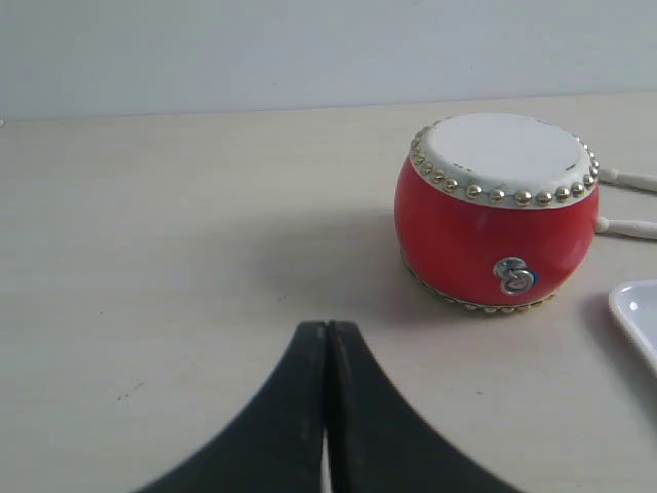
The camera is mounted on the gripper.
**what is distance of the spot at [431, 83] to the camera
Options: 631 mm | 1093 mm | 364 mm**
631 mm

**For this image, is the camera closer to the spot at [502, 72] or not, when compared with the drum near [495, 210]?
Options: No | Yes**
No

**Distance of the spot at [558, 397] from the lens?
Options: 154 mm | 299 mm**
299 mm

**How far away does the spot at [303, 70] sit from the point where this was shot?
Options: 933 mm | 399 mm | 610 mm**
610 mm

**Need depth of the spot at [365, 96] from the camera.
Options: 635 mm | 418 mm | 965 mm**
635 mm

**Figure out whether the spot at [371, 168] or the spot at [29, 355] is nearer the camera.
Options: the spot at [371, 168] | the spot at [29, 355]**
the spot at [29, 355]

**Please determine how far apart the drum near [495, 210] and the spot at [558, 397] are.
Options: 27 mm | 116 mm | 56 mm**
116 mm

